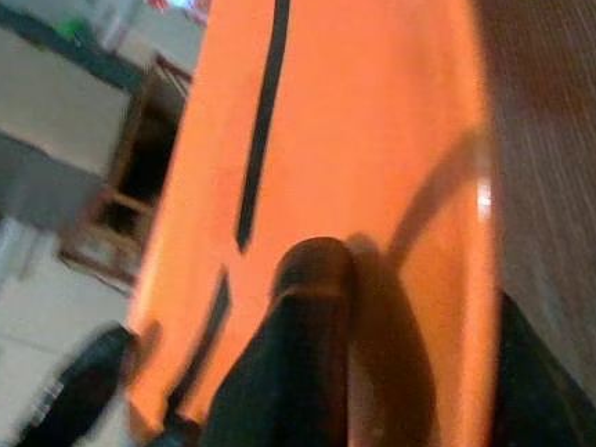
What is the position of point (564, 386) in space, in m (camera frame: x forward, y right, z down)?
(0.068, 0.034, 0.021)

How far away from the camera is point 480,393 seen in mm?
62

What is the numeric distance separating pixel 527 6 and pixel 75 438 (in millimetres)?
240

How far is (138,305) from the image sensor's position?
292mm

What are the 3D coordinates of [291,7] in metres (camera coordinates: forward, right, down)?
(0.175, -0.002, -0.067)

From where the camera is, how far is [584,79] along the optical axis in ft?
0.36

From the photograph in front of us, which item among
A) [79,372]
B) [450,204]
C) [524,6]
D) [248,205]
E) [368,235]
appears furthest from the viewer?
[79,372]

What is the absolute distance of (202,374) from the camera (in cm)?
19.7

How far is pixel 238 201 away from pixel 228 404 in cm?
13.5

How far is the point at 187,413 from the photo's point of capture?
0.20 m

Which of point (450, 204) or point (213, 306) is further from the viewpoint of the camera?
point (213, 306)

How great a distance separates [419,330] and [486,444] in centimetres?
2.4

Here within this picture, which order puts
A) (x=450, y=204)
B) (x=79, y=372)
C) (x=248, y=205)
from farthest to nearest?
(x=79, y=372) > (x=248, y=205) > (x=450, y=204)

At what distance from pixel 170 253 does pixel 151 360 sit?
0.05 meters

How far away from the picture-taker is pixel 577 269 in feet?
0.32

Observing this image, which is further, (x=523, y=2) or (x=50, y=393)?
(x=50, y=393)

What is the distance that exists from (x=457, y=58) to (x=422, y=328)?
3.9 centimetres

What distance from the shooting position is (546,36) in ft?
0.40

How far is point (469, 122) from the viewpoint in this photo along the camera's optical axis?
0.07m

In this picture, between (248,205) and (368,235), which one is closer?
(368,235)

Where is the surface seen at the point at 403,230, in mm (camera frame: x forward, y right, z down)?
(93, 18, 1)

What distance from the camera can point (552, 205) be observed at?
0.10 metres
